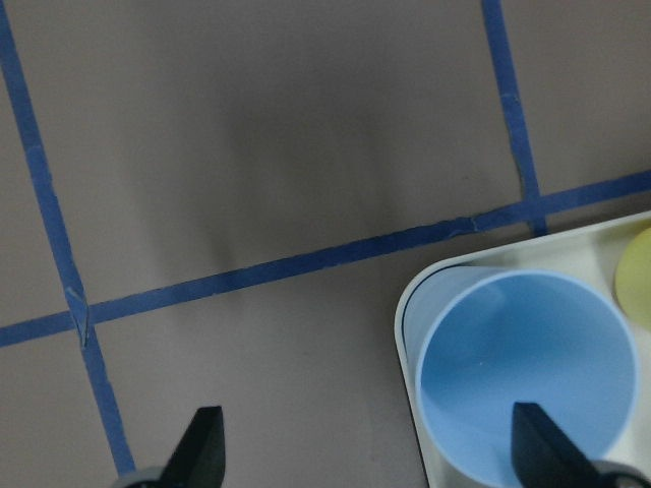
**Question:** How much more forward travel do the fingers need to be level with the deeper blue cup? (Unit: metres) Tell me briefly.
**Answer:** Approx. 0.072 meters.

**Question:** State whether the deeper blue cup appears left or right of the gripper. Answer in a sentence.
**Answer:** That's right.

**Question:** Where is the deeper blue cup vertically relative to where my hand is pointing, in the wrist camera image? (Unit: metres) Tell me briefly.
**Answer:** 0.004 meters up in the tool frame.

